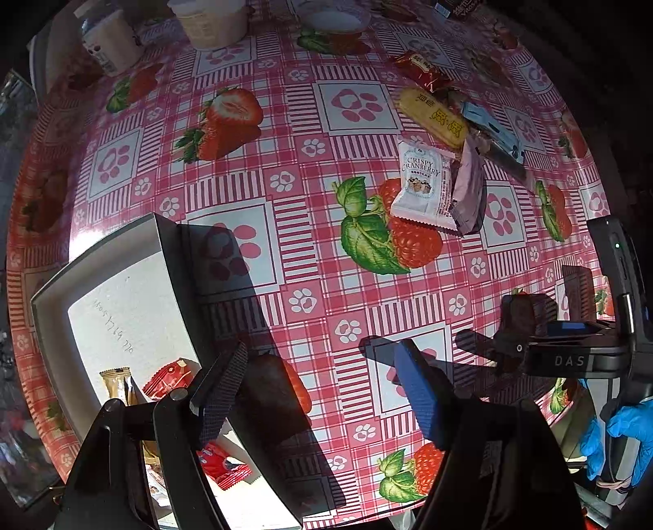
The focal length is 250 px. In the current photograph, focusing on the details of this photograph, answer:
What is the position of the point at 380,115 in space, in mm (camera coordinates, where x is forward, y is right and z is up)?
(220, 63, 170)

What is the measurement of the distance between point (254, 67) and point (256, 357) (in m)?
0.316

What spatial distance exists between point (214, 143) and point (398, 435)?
0.338 metres

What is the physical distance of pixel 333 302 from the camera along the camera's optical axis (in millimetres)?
207

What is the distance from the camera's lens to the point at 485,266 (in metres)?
0.221

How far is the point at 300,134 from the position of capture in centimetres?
21.1

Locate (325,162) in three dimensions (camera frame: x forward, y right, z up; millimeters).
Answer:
(212, 4, 104)

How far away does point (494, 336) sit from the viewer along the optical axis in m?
0.219

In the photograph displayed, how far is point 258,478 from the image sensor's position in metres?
0.189

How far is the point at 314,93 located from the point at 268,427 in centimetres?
33.4

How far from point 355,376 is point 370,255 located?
0.105 meters

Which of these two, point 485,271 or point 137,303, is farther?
point 485,271

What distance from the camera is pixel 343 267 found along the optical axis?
0.209 m

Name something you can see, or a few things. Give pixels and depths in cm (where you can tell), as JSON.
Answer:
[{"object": "white dish", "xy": [335, 16]}, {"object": "red packet", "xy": [420, 69]}, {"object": "white box", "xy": [122, 309], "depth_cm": 18.3}, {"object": "yellow packet", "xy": [434, 118], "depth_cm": 21.3}, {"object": "purple packet", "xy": [469, 188], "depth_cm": 20.4}, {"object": "white Crispy Cranberry packet", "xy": [424, 186], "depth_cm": 19.8}]

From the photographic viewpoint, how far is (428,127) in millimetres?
216

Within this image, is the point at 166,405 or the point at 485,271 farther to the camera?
the point at 485,271

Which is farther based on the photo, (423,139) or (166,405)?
(423,139)

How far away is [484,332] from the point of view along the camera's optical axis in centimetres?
21.8
